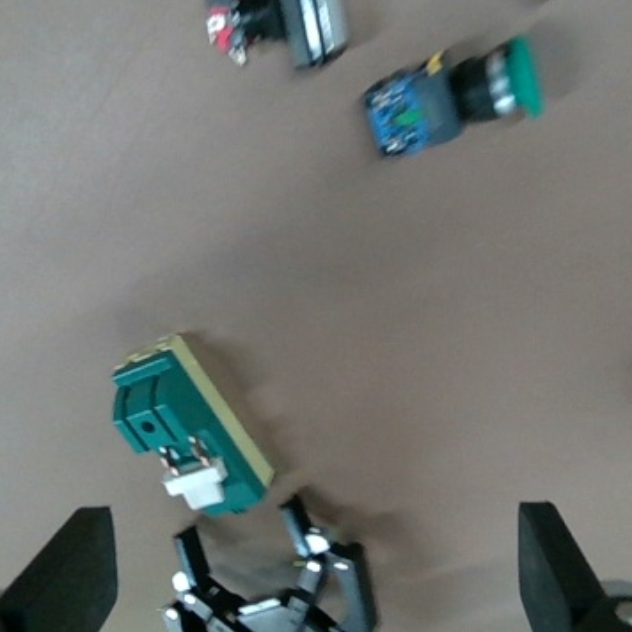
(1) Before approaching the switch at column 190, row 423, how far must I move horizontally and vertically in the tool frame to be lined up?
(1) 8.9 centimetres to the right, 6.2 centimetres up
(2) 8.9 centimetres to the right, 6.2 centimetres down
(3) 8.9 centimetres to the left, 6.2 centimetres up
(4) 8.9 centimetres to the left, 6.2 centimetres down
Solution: 4
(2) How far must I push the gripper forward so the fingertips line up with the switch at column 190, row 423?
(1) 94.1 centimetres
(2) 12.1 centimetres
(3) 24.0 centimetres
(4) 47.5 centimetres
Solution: 3
